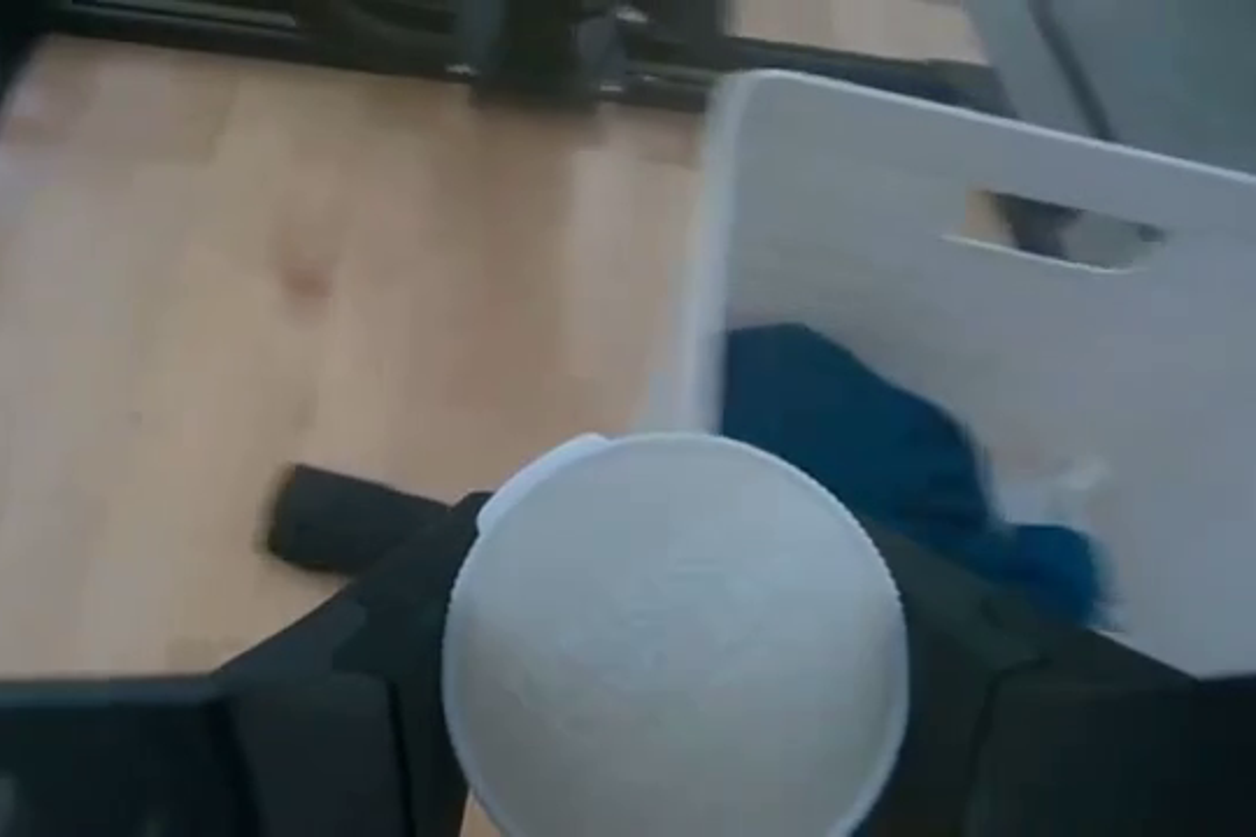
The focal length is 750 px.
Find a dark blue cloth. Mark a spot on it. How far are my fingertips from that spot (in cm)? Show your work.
Where the fingertips would meet: pixel (626, 547), depth ~ 10.9 cm
Dark blue cloth: pixel (812, 408), depth ~ 32.9 cm
Ahead = object depth - fingertip depth = 32.9 - 10.9 = 22.0 cm
Right of the fingertips ~ 10.3 cm
Down from the fingertips ~ -2.3 cm
Straight-line distance = sqrt(ahead**2 + right**2 + down**2) = sqrt(22.0**2 + 10.3**2 + (-2.3)**2) = 24.4 cm
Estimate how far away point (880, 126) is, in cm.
26.0
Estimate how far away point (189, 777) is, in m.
0.035
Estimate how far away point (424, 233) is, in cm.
48.8
